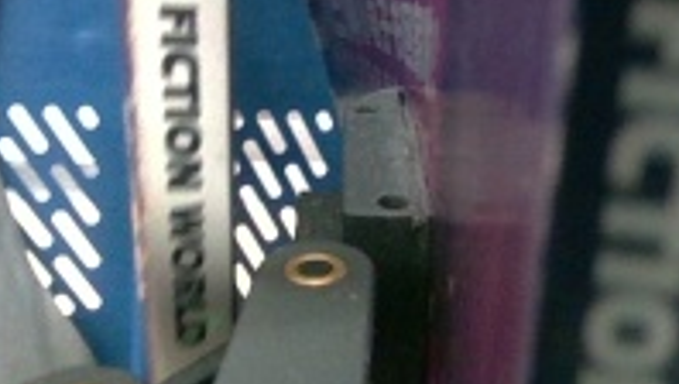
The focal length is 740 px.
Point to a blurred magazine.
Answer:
[519,42]

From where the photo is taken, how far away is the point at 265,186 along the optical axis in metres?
0.278

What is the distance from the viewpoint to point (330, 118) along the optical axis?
26.8 centimetres

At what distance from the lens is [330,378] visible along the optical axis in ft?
0.206

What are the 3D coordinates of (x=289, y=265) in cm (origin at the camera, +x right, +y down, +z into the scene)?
(-0.5, 0.7, 7.8)

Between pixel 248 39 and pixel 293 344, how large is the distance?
0.192 meters

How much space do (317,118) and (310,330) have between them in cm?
20.3

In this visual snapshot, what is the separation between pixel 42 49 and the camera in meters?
0.234

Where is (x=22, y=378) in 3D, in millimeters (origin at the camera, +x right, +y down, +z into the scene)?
(-100, 59, 245)

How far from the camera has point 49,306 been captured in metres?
0.265

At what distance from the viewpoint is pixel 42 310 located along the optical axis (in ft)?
0.861

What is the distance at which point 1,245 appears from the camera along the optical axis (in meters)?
0.247

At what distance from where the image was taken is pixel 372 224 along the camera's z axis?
0.291ft

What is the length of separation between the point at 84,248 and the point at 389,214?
0.211 meters
